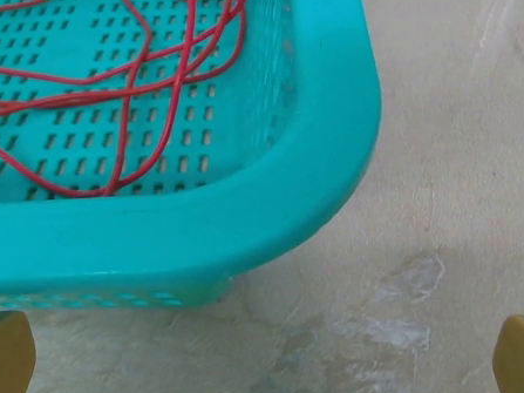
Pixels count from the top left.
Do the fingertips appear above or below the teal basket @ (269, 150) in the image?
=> Below.
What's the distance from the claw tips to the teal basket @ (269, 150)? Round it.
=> Approximately 0.04 meters.
